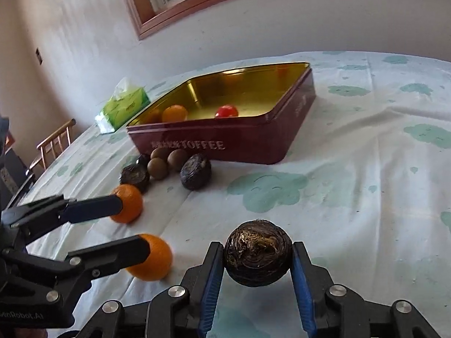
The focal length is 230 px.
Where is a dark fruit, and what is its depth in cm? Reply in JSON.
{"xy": [257, 251], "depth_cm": 10.8}
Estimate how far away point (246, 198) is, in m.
0.190
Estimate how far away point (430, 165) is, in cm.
16.1
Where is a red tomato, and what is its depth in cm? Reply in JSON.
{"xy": [226, 110], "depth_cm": 27.5}
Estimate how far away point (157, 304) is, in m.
0.067
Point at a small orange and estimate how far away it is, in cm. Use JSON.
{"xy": [157, 265], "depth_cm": 13.8}
